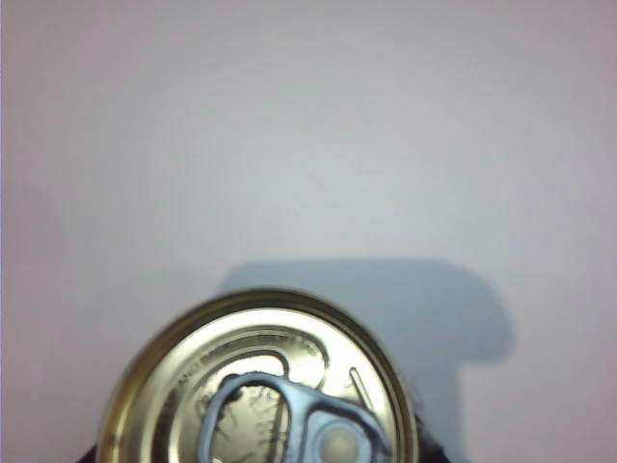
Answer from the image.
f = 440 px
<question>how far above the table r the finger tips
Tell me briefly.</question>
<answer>I'd estimate 24mm.</answer>
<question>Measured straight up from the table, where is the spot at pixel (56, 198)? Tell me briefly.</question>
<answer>Its height is 0mm.</answer>
